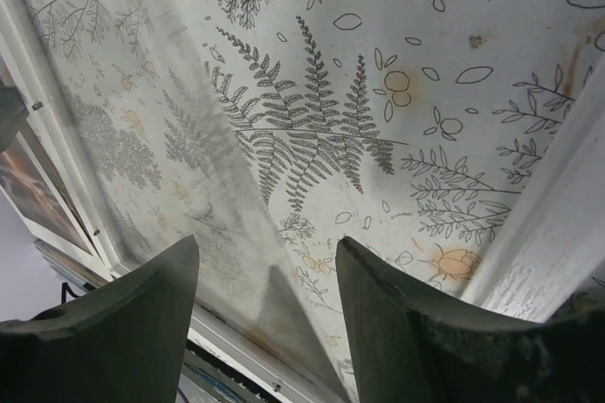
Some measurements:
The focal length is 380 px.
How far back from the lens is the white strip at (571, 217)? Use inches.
4.8
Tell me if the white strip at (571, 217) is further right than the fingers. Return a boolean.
True
